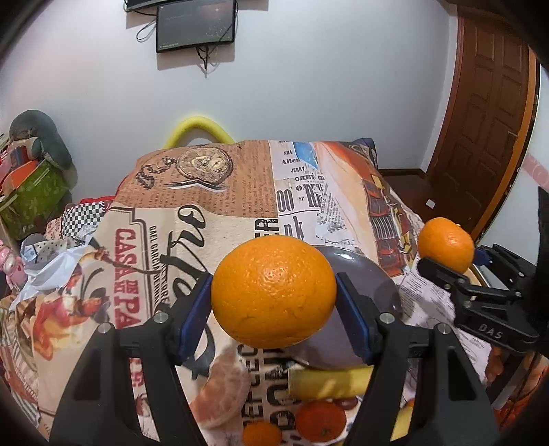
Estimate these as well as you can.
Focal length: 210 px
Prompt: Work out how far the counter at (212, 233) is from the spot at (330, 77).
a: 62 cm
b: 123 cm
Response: b

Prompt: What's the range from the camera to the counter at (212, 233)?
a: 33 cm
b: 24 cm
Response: a

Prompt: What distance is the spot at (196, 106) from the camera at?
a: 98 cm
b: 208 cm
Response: a

